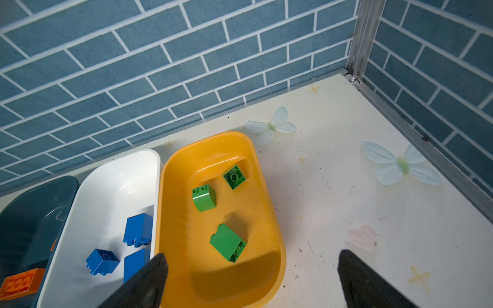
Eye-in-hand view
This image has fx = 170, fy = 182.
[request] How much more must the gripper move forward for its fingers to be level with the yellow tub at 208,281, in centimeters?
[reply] 9.2 cm
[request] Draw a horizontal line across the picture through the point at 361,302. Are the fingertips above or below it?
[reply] above
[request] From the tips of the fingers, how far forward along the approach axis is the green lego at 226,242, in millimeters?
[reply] 111 mm
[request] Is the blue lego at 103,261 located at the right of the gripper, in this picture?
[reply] no
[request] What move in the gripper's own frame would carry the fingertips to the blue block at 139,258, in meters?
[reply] left by 0.166 m; down by 0.153 m; forward by 0.112 m
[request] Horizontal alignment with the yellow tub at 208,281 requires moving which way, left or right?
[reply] left
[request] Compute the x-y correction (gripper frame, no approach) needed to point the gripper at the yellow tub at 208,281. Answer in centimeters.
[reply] left by 6.1 cm; down by 17.6 cm
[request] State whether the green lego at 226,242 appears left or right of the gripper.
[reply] left
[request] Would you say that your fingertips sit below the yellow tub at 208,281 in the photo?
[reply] no
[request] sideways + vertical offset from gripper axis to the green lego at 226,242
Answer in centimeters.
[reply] left by 3.2 cm; down by 12.0 cm
